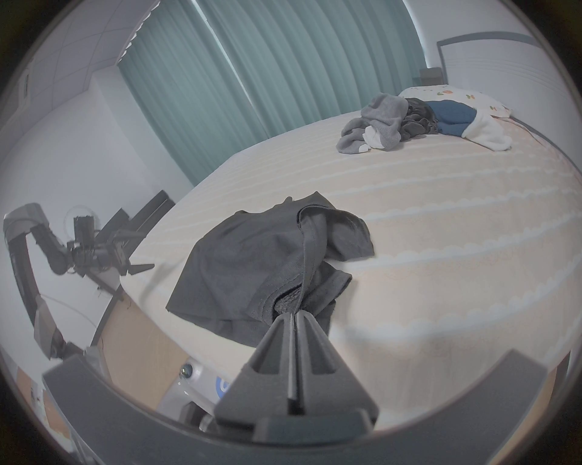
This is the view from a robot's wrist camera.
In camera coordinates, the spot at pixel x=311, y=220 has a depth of 18 centimetres.
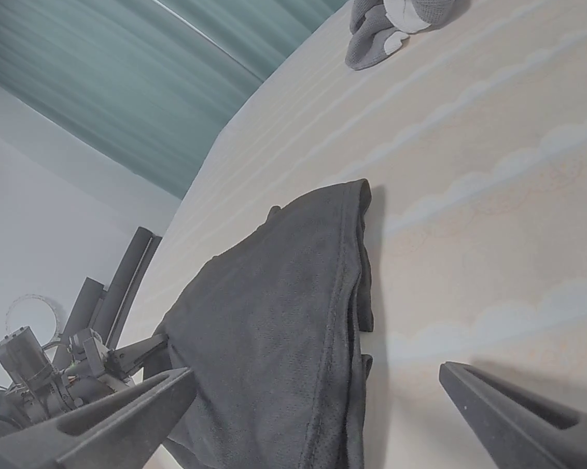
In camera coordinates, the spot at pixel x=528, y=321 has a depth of 8 centimetres.
